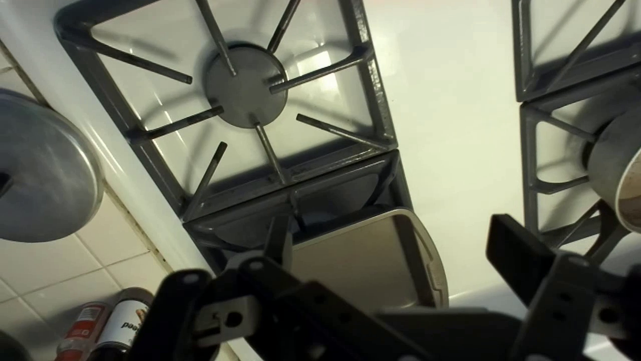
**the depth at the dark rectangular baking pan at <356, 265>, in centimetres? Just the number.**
45.7

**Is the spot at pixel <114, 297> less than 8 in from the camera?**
no

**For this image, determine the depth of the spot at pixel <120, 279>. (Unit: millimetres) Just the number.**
449

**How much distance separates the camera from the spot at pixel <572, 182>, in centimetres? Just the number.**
45.3

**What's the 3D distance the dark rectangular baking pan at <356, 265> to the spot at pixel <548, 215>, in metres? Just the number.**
0.270

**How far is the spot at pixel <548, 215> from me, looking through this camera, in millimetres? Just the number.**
494

